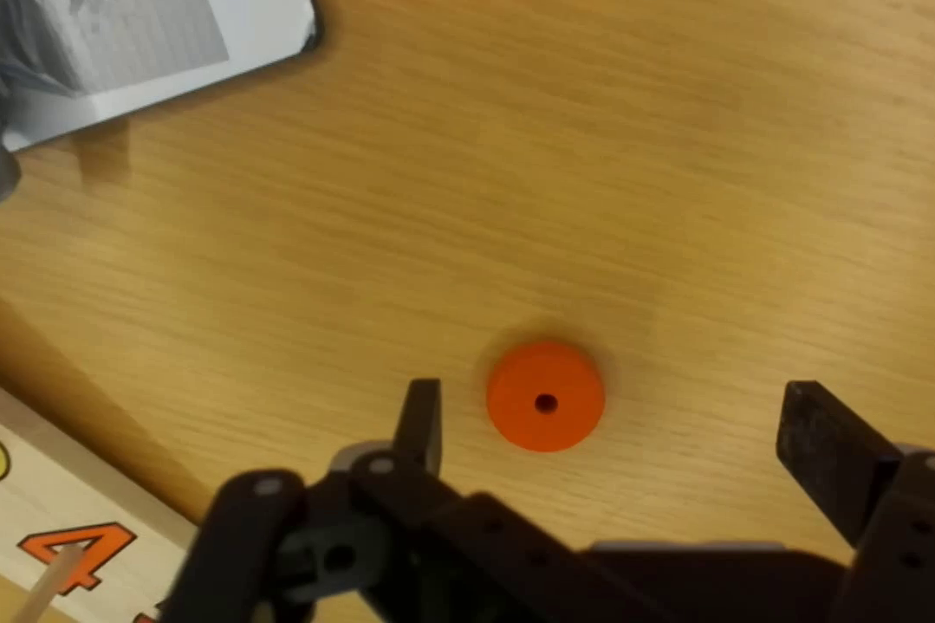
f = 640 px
depth reading for the disc seen at <546, 379> (centimeters) ... 19.8
the disc seen at <546, 379> est. width (centimeters) ... 3.8
distance camera to the strip seen at <31, 485> (centimeters) ... 20.3
